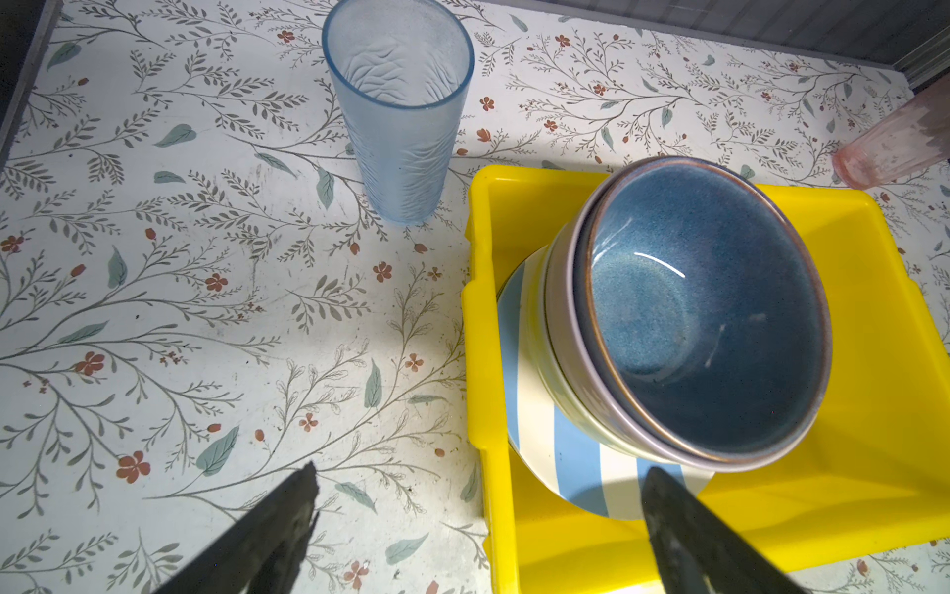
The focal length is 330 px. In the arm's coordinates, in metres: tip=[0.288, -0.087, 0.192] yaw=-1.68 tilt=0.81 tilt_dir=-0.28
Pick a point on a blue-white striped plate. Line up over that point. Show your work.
Blue-white striped plate: pixel (595, 477)
Spot straight below the gripper: (431, 445)
Gap right in the picture ≈ 0.111 m
Gap up in the picture ≈ -0.019 m
Picture right, in the arm's axes = (cos(yaw), sin(yaw)) = (cos(-1.68), sin(-1.68)) = (-0.109, -0.994)
Picture up, in the arm's axes = (-sin(yaw), cos(yaw)) = (0.994, -0.109)
Move = gap right * picture right + gap up * picture up = 0.111 * (-0.109, -0.994) + (-0.019) * (0.994, -0.109) = (-0.031, -0.108) m
Target = tip + move = (0.288, -0.087) + (-0.031, -0.108) = (0.257, -0.195) m
Length of the move = sqrt((-0.031)^2 + (-0.108)^2) = 0.112 m
Lined up before the move (within 0.02 m)? 0.112 >= 0.02, so no
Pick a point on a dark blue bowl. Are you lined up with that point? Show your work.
Dark blue bowl: pixel (700, 302)
Spot straight below the gripper: (431, 445)
Gap right in the picture ≈ 0.168 m
Gap up in the picture ≈ 0.085 m
Picture right, in the arm's axes = (cos(yaw), sin(yaw)) = (cos(-1.68), sin(-1.68)) = (-0.109, -0.994)
Picture up, in the arm's axes = (-sin(yaw), cos(yaw)) = (0.994, -0.109)
Move = gap right * picture right + gap up * picture up = 0.168 * (-0.109, -0.994) + 0.085 * (0.994, -0.109) = (0.066, -0.176) m
Target = tip + move = (0.288, -0.087) + (0.066, -0.176) = (0.354, -0.263) m
Length of the move = sqrt(0.066^2 + (-0.176)^2) = 0.188 m
Lined up (within 0.02 m)? 0.188 >= 0.02, so no
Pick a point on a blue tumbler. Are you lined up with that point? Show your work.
Blue tumbler: pixel (397, 46)
Spot straight below the gripper: (431, 445)
Gap right in the picture ≈ -0.037 m
Gap up in the picture ≈ 0.239 m
Picture right, in the arm's axes = (cos(yaw), sin(yaw)) = (cos(-1.68), sin(-1.68)) = (-0.109, -0.994)
Picture up, in the arm's axes = (-sin(yaw), cos(yaw)) = (0.994, -0.109)
Move = gap right * picture right + gap up * picture up = -0.037 * (-0.109, -0.994) + 0.239 * (0.994, -0.109) = (0.242, 0.011) m
Target = tip + move = (0.288, -0.087) + (0.242, 0.011) = (0.530, -0.076) m
Length of the move = sqrt(0.242^2 + 0.011^2) = 0.242 m
Lined up (within 0.02 m)? 0.242 >= 0.02, so no
